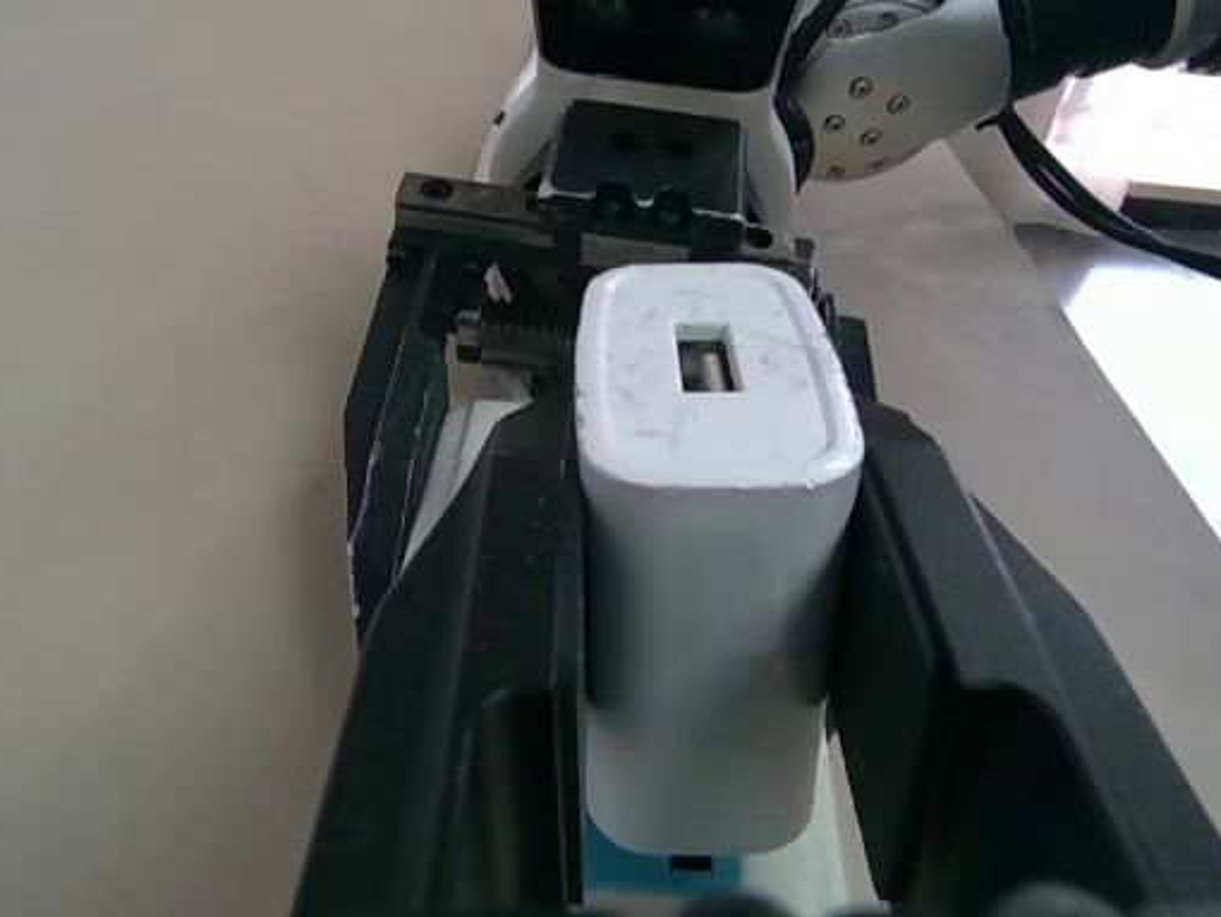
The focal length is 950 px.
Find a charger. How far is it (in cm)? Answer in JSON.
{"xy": [709, 559], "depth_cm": 7.1}
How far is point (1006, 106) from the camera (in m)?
0.267
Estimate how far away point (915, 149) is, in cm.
27.2
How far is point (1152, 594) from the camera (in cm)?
19.4
